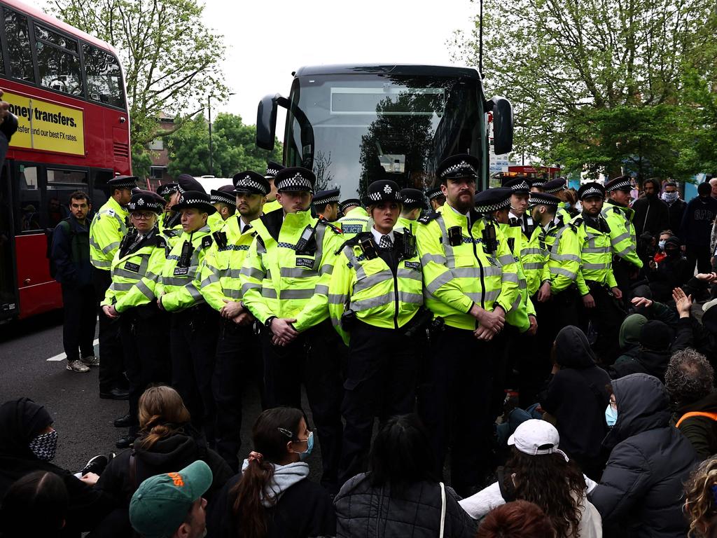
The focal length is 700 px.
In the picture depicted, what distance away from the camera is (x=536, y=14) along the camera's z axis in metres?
25.1

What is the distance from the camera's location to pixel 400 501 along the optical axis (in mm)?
2871

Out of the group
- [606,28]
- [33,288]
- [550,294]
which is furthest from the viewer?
[606,28]

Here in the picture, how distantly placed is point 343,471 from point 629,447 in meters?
1.99

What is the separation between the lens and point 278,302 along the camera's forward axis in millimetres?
4918

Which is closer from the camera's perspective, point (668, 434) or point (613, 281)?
point (668, 434)

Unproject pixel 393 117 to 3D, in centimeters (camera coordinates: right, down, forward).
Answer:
(40, -171, 787)

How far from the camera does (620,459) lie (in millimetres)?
3350

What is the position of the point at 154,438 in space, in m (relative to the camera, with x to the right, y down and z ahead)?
(-1.01, 0.84, 3.46)

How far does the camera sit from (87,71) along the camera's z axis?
11.9 metres

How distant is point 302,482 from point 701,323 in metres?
4.06

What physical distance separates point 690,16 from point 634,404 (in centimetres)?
2286

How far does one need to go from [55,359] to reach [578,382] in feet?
22.9

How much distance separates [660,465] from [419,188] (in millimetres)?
4859

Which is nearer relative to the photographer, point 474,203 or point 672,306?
point 474,203

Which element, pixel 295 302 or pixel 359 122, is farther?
pixel 359 122

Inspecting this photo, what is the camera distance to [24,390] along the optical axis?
7508mm

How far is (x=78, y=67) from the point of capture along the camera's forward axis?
11664 mm

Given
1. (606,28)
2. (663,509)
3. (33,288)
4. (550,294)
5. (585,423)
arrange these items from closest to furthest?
(663,509) → (585,423) → (550,294) → (33,288) → (606,28)

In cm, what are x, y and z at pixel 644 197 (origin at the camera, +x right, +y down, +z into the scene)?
(500, -126, 1218)

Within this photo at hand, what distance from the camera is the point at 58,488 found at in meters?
2.71

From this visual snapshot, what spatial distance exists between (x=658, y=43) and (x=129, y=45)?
65.9ft

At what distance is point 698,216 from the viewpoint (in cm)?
1131
